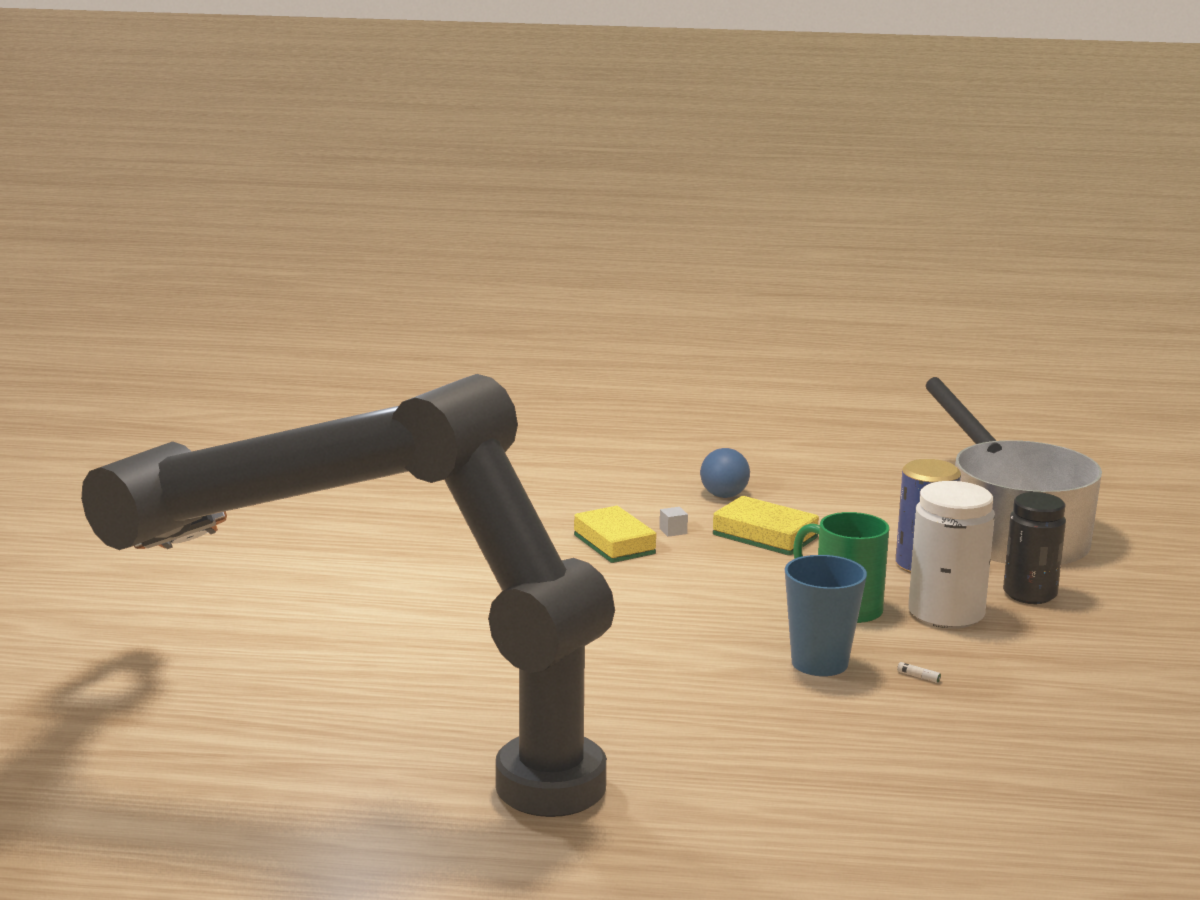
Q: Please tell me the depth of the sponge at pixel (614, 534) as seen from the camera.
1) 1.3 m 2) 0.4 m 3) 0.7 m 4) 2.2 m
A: 4
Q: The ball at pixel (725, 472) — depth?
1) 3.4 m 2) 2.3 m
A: 2
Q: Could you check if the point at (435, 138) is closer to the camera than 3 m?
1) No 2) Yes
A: 1
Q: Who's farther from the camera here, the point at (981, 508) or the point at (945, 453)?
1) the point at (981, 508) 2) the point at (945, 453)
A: 2
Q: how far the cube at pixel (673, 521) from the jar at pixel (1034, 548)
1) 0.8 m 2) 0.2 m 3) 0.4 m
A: 3
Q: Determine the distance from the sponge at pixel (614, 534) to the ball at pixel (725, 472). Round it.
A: 0.2 m.
